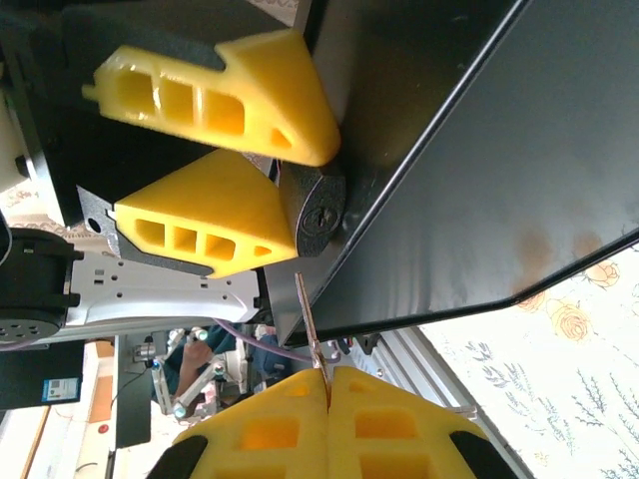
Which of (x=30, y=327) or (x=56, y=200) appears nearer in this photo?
(x=56, y=200)

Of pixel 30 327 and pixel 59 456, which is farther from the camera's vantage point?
pixel 59 456

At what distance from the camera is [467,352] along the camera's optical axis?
0.328 meters

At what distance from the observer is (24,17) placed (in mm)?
91

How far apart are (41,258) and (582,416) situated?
0.449 meters

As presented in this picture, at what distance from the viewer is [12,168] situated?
0.130 metres

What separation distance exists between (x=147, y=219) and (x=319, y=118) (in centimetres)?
6.5

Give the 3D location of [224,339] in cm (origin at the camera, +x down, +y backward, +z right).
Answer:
(37.0, -143.1, -36.1)

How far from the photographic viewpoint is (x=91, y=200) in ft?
0.423

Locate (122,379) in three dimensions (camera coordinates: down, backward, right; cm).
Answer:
(35.4, -97.4, -50.4)

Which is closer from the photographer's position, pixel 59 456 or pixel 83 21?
pixel 83 21

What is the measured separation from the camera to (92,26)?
0.293 feet

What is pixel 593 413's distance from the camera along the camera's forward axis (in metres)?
0.226

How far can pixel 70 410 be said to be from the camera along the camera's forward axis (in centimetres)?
498.2

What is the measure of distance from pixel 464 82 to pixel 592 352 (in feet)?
0.738

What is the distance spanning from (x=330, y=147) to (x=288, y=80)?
0.84 inches

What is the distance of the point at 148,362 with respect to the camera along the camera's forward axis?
3.393ft

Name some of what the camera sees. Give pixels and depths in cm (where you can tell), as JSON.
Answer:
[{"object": "small dark padlock", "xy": [308, 195], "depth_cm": 10.9}, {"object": "keyhole", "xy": [321, 214], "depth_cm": 11.6}, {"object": "slim silver key", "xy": [311, 319]}]
